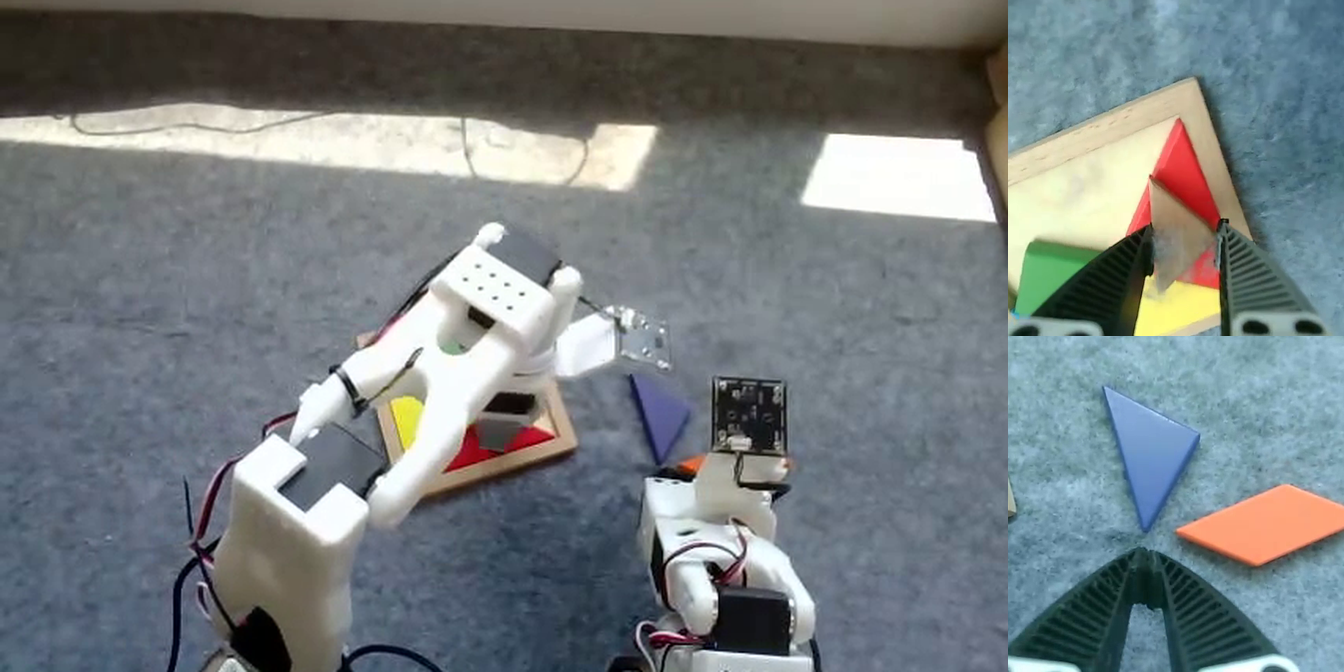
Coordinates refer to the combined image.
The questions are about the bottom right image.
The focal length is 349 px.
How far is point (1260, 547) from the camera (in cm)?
14.1
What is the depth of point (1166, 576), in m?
0.11
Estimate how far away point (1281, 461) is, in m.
0.16
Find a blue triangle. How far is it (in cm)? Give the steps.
Position in the image: (1151, 449)
Opposite edges: (1123, 459), (1199, 439)
Apparent span = √((1199 - 1123)² + (459 - 439)²) = 79 px
True span ≈ 3.4 cm
Depth = focal length · true span / apparent span = 349 · 3.4 / 79 = 15.0 cm
